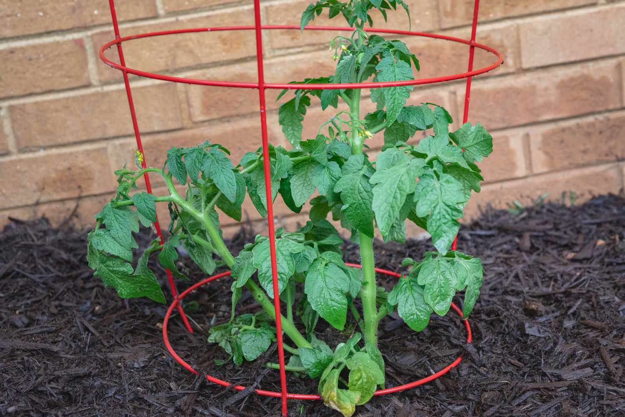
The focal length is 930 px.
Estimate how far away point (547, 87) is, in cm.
112.9
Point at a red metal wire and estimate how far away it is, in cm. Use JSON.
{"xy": [296, 87], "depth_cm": 73.3}
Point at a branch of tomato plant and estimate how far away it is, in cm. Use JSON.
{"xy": [364, 238], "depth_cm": 81.5}
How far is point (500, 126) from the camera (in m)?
1.13
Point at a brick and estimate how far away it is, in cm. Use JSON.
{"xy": [191, 137], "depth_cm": 110.3}
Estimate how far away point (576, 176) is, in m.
1.17
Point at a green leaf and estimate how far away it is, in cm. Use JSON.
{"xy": [392, 186], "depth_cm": 72.8}
